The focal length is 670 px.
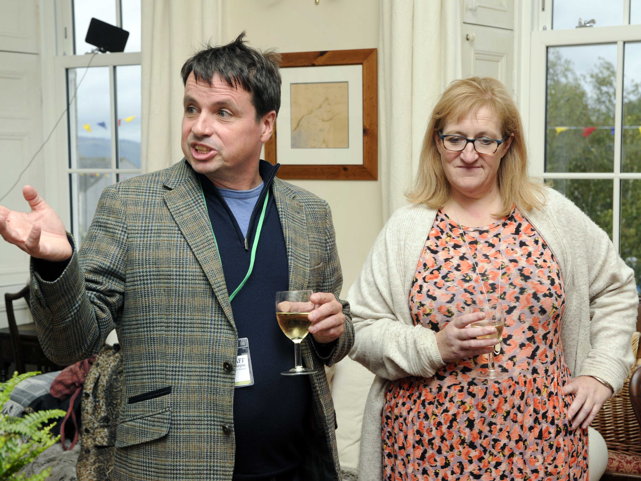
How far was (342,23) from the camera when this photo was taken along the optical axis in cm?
330

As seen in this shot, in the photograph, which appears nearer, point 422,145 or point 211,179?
point 211,179

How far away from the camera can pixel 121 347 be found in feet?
4.95

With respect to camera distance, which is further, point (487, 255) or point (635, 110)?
point (635, 110)

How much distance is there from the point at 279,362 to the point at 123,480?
400mm

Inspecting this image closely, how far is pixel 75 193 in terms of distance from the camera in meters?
4.43

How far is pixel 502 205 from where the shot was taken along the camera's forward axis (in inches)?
68.4

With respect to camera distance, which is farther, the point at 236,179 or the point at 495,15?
the point at 495,15

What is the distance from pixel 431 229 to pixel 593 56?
2.04 metres

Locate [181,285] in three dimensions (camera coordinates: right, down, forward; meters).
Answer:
(-0.28, 0.09, 1.36)

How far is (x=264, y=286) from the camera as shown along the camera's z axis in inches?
56.7

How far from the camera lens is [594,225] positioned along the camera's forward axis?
1767 millimetres

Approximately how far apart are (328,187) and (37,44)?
227cm

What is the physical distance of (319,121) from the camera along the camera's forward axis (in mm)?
3393

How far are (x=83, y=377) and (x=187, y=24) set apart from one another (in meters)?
1.84

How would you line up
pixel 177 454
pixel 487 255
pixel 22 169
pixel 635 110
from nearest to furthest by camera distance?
pixel 177 454
pixel 487 255
pixel 635 110
pixel 22 169

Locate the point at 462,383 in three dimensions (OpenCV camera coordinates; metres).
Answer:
(0.34, 0.34, 1.59)

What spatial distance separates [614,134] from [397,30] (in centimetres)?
116

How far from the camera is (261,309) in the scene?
56.2 inches

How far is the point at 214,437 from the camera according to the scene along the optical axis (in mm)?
1334

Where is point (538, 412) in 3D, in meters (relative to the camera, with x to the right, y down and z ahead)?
(0.51, 0.41, 1.58)

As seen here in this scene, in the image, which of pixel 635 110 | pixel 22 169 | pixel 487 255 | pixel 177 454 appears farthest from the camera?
pixel 22 169

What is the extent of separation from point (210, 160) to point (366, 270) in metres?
0.58
